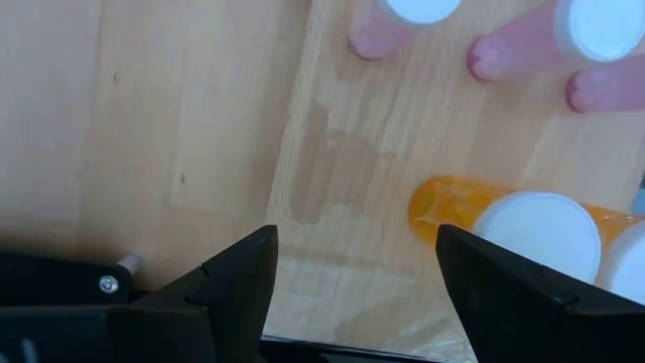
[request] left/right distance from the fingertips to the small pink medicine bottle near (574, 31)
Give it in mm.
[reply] right: 65 millimeters
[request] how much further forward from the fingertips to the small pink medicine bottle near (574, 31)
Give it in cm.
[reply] ~1.2 centimeters
